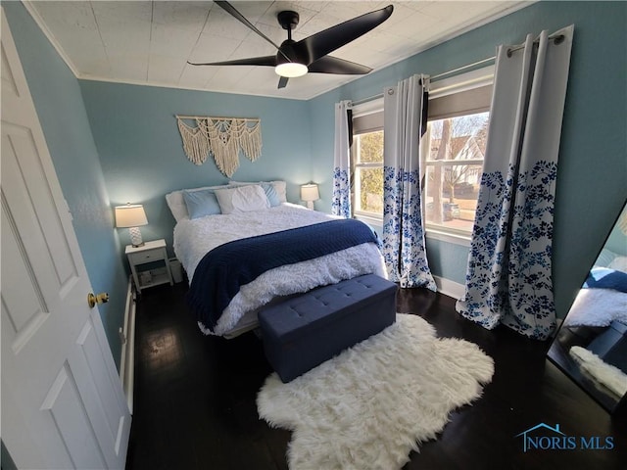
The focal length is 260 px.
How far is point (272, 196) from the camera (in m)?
3.850
